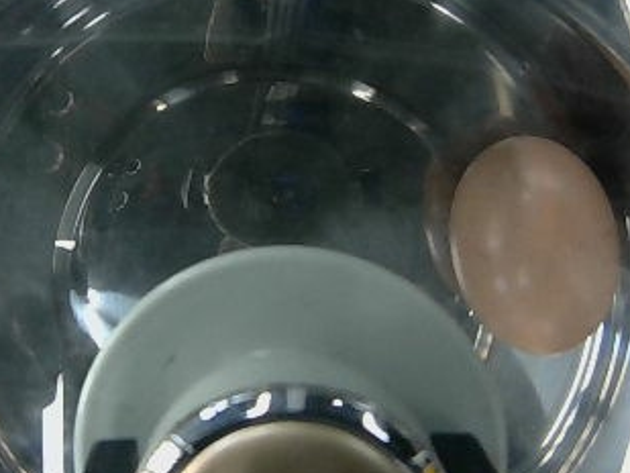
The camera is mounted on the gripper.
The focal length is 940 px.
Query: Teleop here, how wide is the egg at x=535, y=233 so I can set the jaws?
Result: 4.2 cm.
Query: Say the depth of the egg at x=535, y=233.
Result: 24.5 cm.
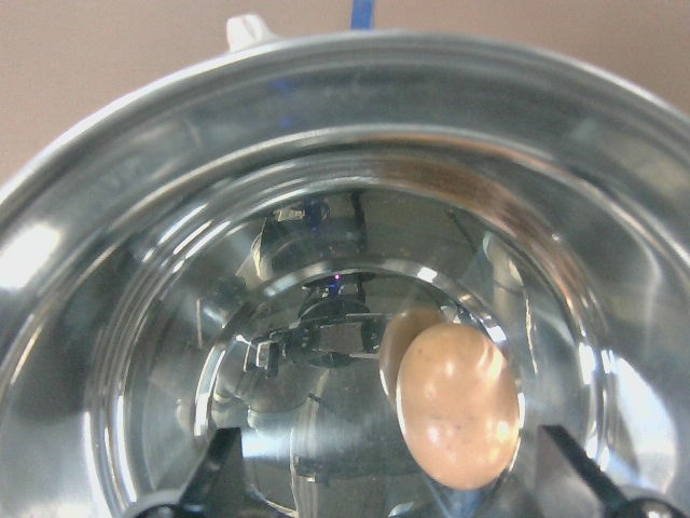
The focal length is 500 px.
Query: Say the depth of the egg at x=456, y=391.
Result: 16.6 cm.
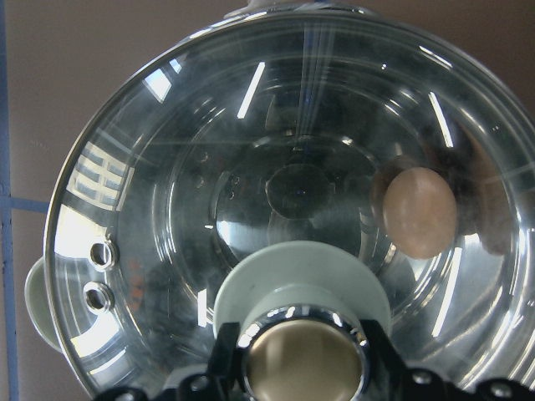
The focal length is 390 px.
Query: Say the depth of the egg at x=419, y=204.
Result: 22.2 cm.
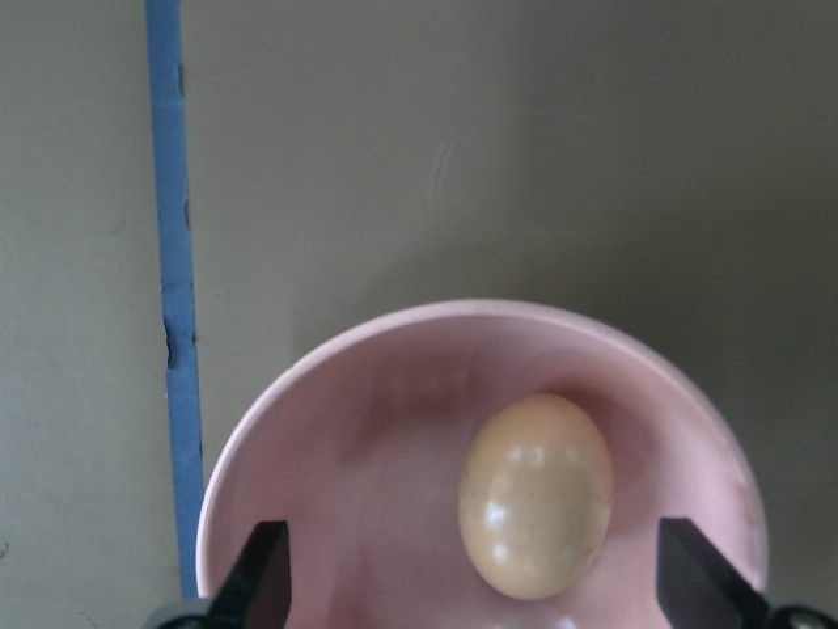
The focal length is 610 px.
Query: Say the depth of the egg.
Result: 16.0 cm.
